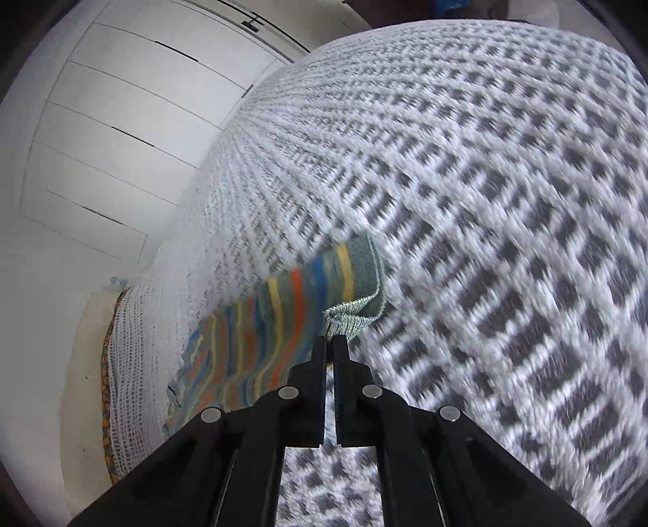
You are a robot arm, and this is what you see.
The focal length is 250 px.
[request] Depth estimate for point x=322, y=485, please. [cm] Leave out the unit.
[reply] 12.6
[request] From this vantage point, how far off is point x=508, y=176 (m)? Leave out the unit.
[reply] 0.105
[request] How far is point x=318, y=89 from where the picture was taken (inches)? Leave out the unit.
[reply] 13.4
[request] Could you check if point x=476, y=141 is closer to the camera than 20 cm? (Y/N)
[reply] Y.
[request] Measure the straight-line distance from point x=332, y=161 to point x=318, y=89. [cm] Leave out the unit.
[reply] 23.8
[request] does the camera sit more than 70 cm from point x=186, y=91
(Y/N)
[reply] Y.
